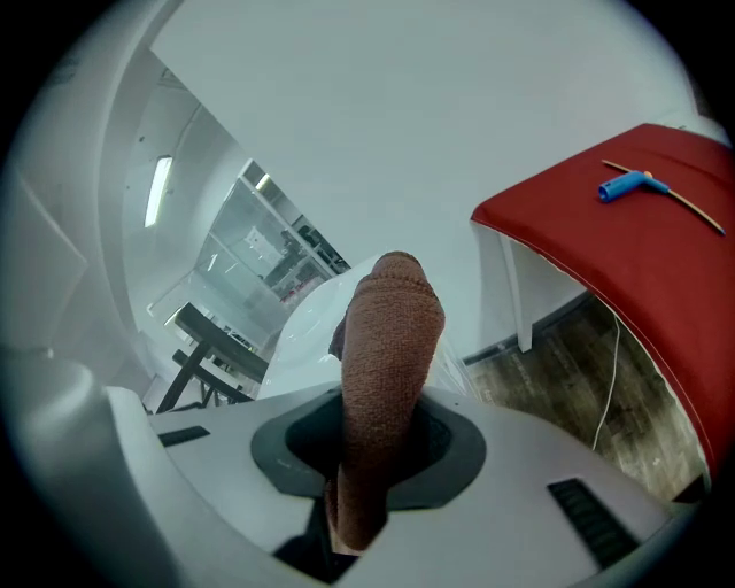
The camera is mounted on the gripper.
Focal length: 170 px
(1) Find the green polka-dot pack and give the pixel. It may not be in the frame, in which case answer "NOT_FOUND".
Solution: NOT_FOUND
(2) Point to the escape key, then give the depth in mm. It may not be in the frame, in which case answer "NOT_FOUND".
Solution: NOT_FOUND
